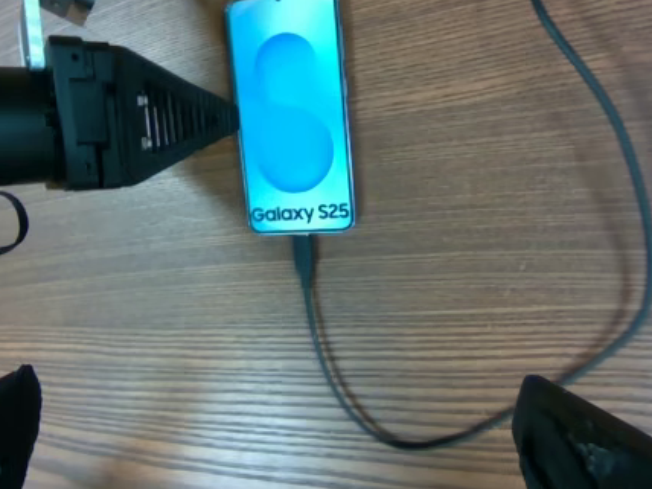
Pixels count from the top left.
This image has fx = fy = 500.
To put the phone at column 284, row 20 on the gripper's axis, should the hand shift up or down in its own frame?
up

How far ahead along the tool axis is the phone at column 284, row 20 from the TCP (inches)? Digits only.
9.5

